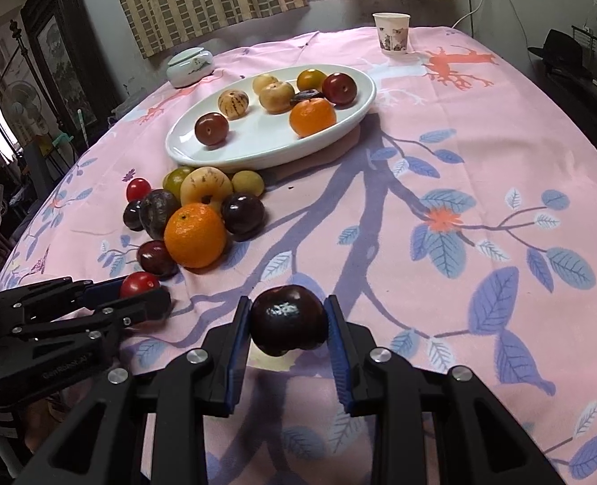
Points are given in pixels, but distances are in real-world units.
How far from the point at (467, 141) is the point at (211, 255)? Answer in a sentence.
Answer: The distance from the point at (211, 255) to the point at (467, 141) is 245mm.
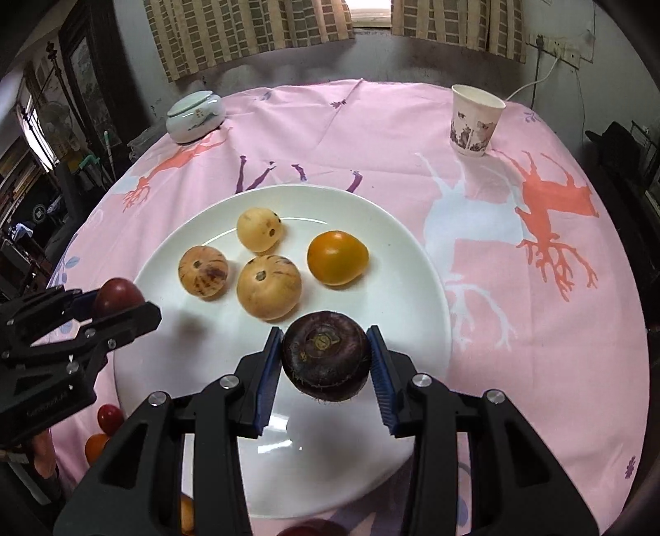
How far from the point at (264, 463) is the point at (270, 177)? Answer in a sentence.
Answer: The distance from the point at (270, 177) to the point at (264, 463) is 282mm.
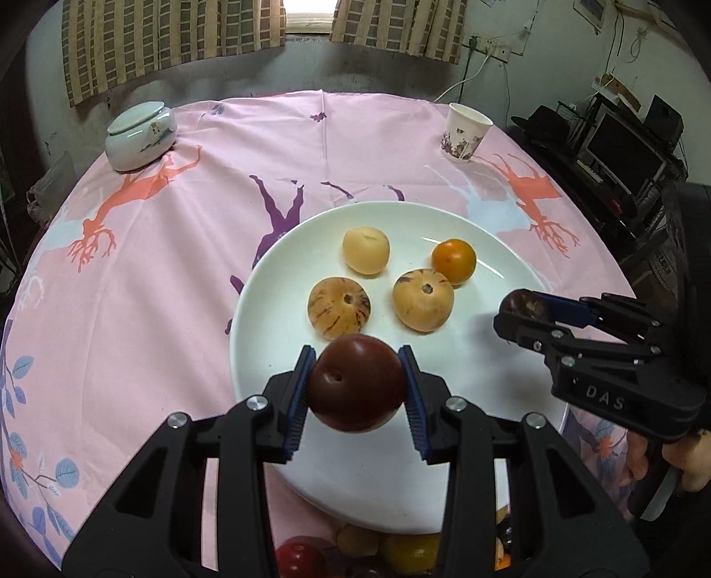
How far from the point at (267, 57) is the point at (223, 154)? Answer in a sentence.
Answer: The distance from the point at (223, 154) to the point at (267, 57) is 736mm.
